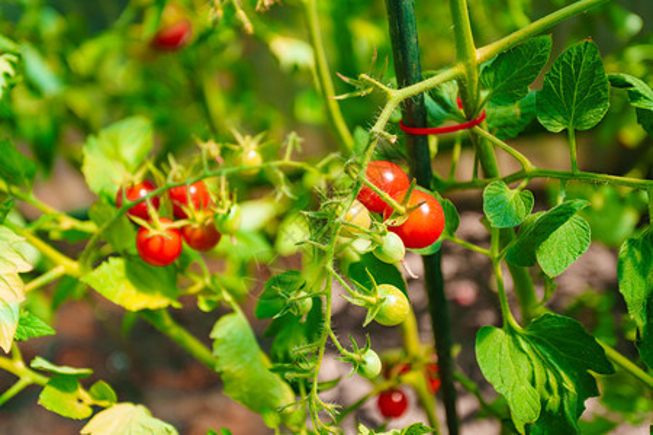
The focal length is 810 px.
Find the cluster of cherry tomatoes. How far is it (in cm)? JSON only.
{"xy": [183, 228], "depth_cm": 44.4}
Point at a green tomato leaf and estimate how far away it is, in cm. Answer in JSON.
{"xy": [248, 369], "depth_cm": 44.4}
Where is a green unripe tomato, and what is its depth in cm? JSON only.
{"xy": [392, 306], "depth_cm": 33.0}
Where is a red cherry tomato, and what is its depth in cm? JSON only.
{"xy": [420, 221], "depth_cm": 34.6}
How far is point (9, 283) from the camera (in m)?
0.374
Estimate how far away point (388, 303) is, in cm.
32.9
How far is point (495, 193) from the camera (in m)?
0.359
